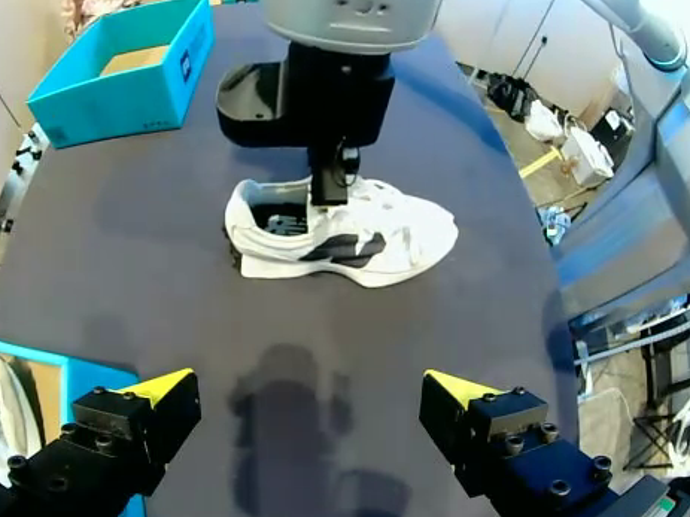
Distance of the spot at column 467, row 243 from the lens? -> ~456 millimeters.
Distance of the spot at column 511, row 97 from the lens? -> ~1935 millimeters.
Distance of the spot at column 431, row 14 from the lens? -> ~116 millimeters.
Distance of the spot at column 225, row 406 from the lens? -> ~309 millimeters.
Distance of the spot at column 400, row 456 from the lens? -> ~317 millimeters.
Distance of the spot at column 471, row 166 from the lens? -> ~533 millimeters.
